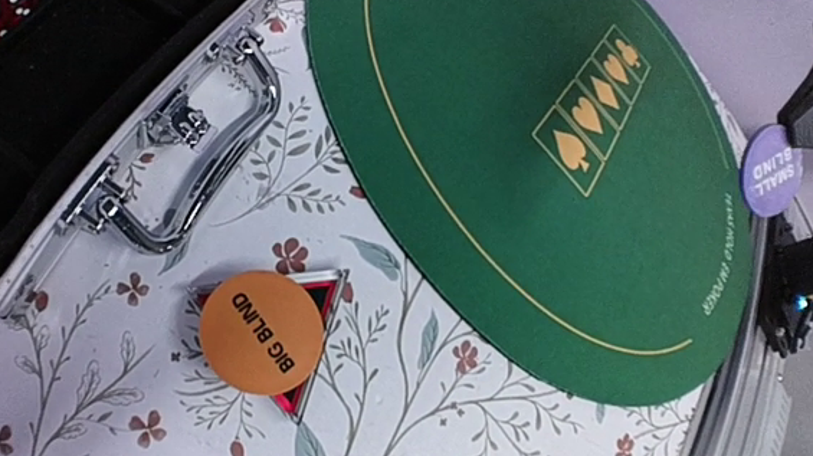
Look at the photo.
> Quick one: depth of the chrome handle near x=230, y=146? No need to be exact.
0.20 m
> To pick up the orange disc near x=262, y=333, how wide is it across? No need to be exact.
0.05 m
